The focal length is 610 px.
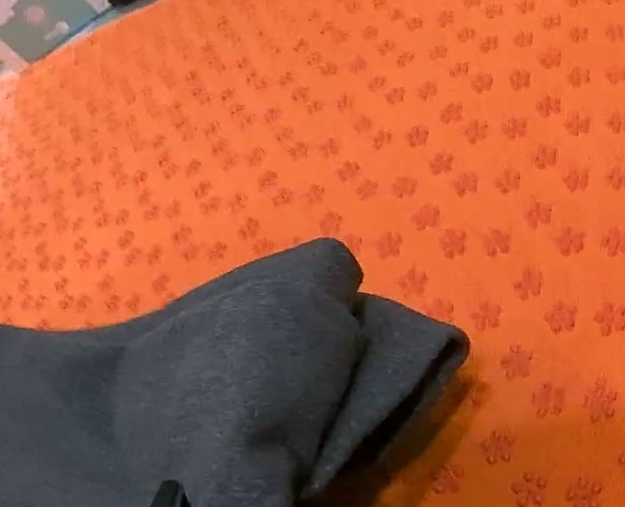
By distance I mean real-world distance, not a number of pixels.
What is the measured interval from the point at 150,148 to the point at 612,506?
1.102 ft

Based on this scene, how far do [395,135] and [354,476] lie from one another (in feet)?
0.516

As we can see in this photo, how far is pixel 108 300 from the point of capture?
324mm

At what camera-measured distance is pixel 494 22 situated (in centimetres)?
29.4

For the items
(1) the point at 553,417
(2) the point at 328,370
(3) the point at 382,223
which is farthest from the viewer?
(3) the point at 382,223

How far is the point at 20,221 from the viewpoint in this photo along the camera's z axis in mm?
435

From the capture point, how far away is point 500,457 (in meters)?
0.183

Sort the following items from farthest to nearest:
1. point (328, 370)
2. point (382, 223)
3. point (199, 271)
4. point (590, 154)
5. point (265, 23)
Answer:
point (265, 23) > point (199, 271) > point (382, 223) > point (590, 154) > point (328, 370)

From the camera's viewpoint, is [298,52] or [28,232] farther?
[28,232]

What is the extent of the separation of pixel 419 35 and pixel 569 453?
23.0cm

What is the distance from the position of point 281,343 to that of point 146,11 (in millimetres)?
485

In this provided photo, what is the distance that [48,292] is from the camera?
1.183ft

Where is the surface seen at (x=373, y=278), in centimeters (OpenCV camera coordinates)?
(2.5, 1.0, 24.6)

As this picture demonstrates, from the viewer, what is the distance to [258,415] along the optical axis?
5.15 inches

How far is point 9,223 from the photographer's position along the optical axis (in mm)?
445

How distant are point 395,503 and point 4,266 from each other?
347 mm

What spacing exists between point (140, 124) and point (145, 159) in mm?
47

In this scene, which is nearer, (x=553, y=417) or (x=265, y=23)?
(x=553, y=417)

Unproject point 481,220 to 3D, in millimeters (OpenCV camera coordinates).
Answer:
(67, -14, 236)

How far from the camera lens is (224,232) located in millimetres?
306

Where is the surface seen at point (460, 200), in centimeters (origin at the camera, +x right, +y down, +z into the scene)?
(6.1, -2.3, 24.7)

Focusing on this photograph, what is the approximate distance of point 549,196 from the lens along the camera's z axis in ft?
0.744

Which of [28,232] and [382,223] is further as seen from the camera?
[28,232]
